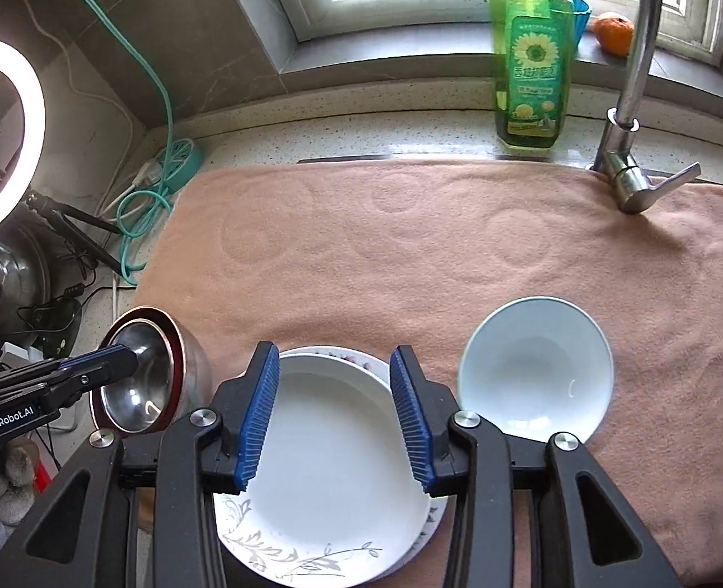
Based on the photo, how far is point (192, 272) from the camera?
37.1 cm

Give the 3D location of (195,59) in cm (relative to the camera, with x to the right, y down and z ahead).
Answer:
(-25.3, -36.1, 40.0)

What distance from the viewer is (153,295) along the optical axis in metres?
0.371

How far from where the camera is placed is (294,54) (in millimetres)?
445

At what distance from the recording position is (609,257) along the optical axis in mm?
257

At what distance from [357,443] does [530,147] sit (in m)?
0.379

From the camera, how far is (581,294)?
25.5cm

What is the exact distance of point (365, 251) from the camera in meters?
0.324

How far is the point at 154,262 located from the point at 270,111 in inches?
11.64

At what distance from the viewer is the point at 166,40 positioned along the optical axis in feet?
1.178

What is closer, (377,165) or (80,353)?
(377,165)

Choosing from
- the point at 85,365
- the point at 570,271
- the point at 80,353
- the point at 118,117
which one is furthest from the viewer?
the point at 118,117

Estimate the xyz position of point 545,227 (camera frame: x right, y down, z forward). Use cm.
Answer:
(17.3, -5.8, 28.8)

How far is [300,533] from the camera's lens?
0.702ft

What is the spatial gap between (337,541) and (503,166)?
373mm

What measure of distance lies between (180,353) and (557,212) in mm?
361

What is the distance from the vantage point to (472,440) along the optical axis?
2.96 inches

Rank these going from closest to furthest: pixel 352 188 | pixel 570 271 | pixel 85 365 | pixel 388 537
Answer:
pixel 85 365
pixel 388 537
pixel 570 271
pixel 352 188

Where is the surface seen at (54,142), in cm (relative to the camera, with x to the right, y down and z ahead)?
(-51.5, -24.6, 36.5)

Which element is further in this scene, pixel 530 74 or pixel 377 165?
pixel 377 165

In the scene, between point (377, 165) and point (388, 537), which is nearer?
point (388, 537)

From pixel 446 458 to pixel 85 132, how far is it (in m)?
0.701

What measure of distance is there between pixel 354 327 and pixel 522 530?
0.225 metres
